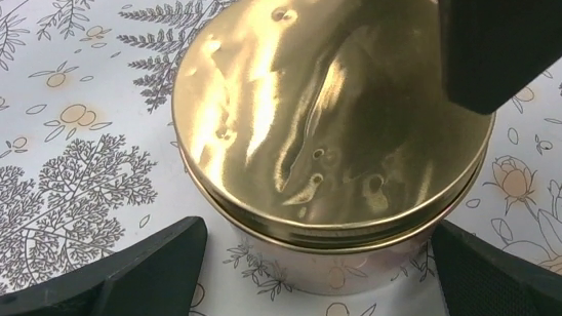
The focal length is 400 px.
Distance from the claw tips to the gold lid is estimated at sixty-two millimetres.
